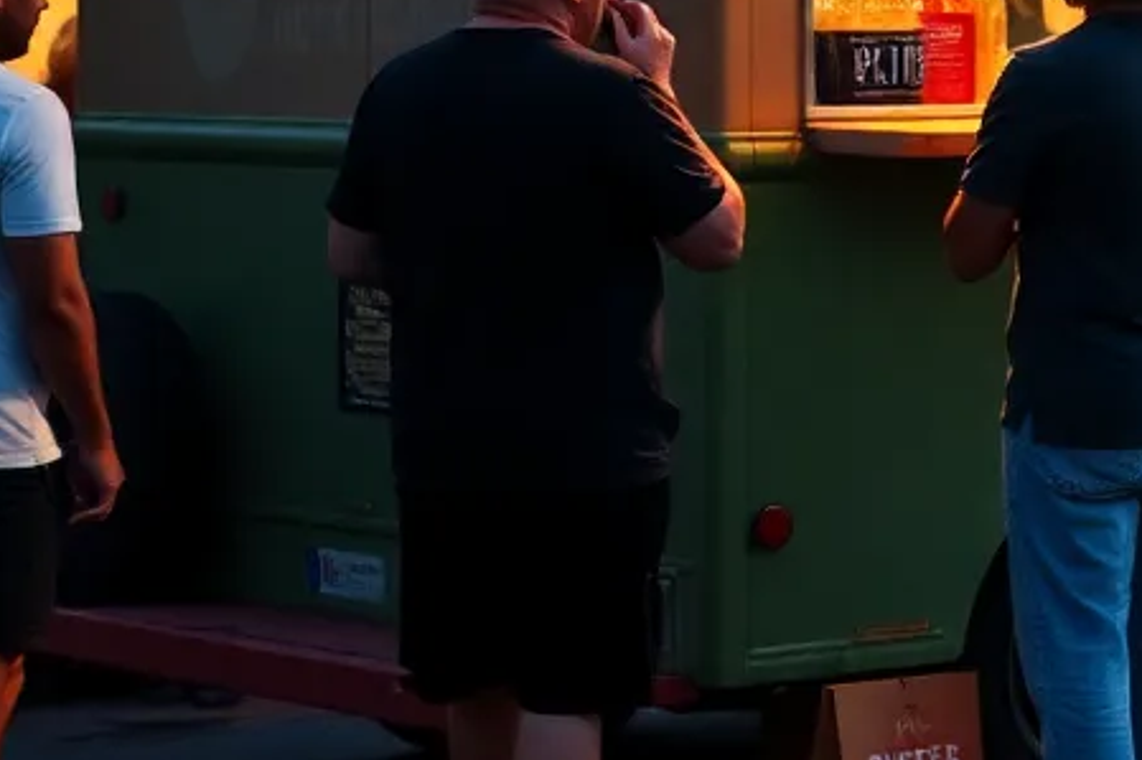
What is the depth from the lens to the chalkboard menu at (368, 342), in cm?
793.4
